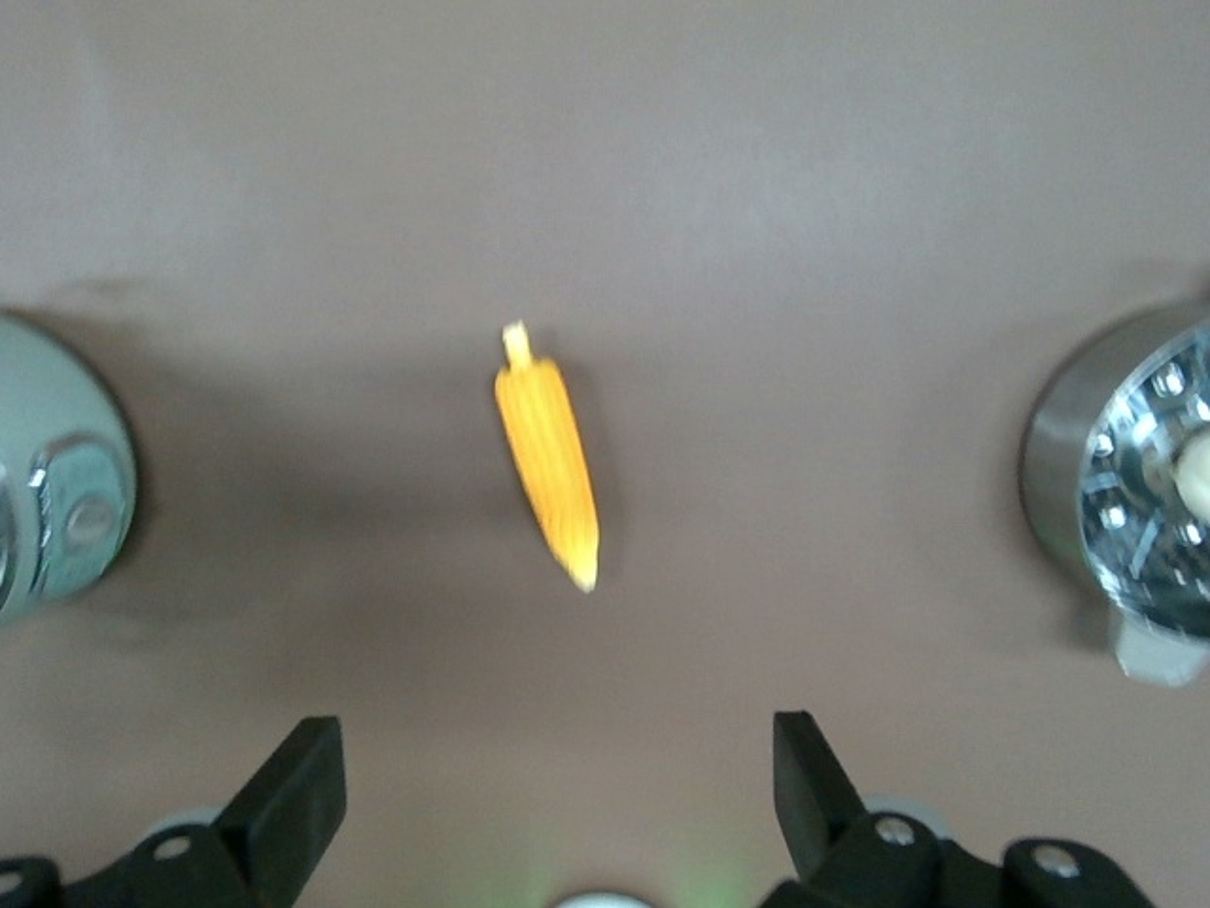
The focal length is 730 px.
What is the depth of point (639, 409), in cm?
56.8
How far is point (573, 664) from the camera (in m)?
0.626
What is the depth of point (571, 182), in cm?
52.9
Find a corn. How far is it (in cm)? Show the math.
Location: (532, 392)
Opposite edges: (511, 324), (587, 591)
Size in the image = sqrt((587 - 511)**2 + (591 - 324)**2) = 278 px
Physical size ~ 21.5 cm
Distance from the camera = focal length * physical size / size in the image = 730 * 21.5 / 278 = 56.5 cm
